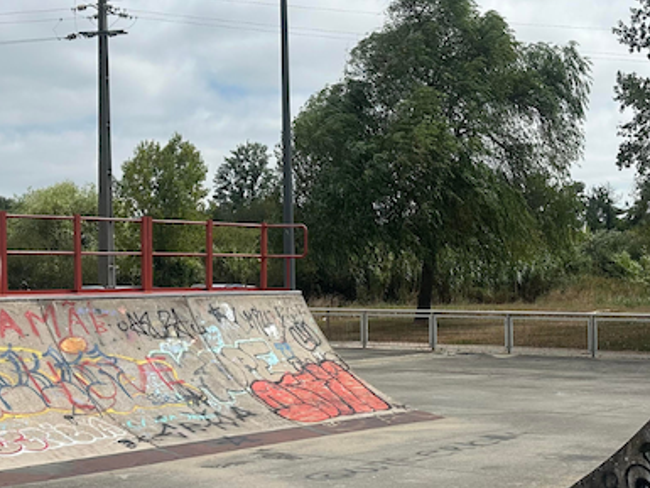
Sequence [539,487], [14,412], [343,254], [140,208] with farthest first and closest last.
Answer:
[140,208] > [343,254] > [14,412] > [539,487]

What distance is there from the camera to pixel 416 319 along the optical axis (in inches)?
1059

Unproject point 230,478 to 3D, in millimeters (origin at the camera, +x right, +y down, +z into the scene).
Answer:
(-856, 2139, 9643)

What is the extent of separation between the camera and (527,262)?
33555mm

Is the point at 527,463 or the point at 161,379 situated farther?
the point at 161,379

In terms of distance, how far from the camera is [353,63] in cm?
3475

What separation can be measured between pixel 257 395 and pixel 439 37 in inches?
906

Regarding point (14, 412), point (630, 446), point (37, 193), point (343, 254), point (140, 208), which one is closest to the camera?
point (630, 446)

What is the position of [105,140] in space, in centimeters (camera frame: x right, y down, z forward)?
(-557, -262, 2714)

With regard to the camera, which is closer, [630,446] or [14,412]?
[630,446]

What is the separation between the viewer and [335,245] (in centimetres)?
3257

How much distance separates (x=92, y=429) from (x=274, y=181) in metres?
28.8

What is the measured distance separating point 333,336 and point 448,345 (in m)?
3.96

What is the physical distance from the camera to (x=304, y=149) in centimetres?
3388

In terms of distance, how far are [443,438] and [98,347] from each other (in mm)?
4187

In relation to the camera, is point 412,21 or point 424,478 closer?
point 424,478

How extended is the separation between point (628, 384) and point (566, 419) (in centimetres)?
476

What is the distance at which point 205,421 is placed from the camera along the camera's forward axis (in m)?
12.1

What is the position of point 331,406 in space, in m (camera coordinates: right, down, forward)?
(0.09, 2.06, 13.42)

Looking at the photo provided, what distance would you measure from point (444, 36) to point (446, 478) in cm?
2620

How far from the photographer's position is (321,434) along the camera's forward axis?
12.3 m

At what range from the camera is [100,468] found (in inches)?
403

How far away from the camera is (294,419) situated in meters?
12.7
